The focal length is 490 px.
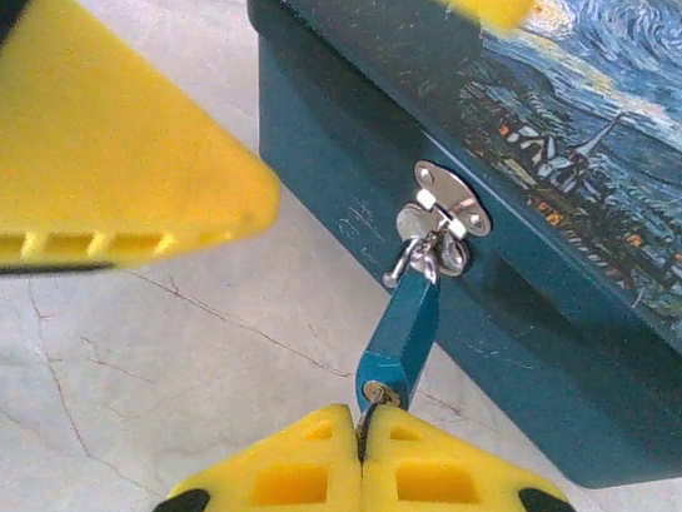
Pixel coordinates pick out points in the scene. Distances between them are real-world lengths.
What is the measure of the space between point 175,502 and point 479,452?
0.140 ft

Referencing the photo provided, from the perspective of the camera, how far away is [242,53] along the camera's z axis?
216 mm

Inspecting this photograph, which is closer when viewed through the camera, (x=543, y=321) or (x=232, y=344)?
(x=543, y=321)

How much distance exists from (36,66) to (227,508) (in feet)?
0.26

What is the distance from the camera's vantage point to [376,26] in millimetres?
123

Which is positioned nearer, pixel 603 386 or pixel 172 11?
pixel 603 386

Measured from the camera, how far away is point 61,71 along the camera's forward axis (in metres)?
0.09

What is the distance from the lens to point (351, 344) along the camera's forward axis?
158 millimetres

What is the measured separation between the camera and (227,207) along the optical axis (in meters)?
0.10

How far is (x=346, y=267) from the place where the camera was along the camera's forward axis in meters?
0.17

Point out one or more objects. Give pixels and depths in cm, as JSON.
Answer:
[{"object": "hasp", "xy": [441, 209], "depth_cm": 12.0}, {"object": "key", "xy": [379, 394], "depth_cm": 9.7}]

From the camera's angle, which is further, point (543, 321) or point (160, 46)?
point (160, 46)

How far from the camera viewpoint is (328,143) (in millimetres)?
145

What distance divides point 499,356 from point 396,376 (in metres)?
0.06

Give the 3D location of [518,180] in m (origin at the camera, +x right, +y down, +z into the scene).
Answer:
(0.039, -0.017, 0.107)

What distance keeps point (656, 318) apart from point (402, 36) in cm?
8.7

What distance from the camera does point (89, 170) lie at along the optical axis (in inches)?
3.44

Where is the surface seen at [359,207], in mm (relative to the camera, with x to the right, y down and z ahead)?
(6, -15, 153)
